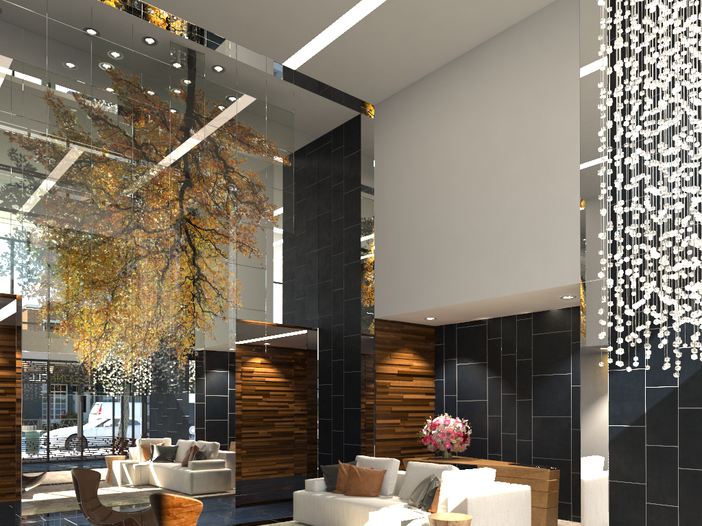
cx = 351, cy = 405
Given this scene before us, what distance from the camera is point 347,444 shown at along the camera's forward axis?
9128 millimetres

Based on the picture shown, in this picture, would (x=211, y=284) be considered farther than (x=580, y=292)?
Yes

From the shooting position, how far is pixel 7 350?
9.38m

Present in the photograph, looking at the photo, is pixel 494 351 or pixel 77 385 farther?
pixel 494 351

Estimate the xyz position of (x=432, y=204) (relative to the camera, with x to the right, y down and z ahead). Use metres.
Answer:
(1.07, -2.65, 7.82)

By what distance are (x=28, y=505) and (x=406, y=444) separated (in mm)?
5132

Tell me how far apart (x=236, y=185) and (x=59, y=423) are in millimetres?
3744

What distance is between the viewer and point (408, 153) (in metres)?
8.16

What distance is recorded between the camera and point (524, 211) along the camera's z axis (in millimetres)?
6752

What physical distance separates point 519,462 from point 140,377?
5133 mm

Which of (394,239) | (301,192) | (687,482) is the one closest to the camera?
(687,482)

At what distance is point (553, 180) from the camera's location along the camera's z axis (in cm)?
647

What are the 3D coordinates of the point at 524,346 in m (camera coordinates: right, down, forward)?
(2.42, -0.81, 8.22)

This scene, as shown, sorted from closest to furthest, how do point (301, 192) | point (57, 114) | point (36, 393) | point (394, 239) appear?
point (57, 114)
point (36, 393)
point (394, 239)
point (301, 192)

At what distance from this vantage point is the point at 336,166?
9363 mm

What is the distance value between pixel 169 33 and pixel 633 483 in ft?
23.8

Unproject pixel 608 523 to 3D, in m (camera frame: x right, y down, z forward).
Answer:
(2.61, 1.20, 5.99)

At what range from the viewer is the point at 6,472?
9.35 metres

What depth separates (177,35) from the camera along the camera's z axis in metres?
7.06

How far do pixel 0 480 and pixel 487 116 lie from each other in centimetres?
884

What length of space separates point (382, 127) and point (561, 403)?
4.69m

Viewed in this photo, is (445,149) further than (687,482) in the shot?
Yes

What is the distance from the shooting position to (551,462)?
790 cm
